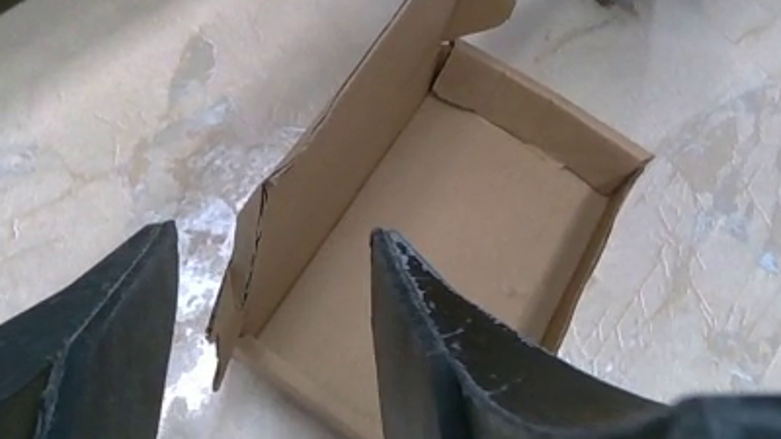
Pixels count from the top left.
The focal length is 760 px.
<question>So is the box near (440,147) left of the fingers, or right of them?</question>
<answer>Right.</answer>
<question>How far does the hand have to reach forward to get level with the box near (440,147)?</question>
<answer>About 10.0 cm.</answer>
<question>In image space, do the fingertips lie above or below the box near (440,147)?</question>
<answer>Below.</answer>
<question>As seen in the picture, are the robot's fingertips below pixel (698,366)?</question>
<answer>No.</answer>
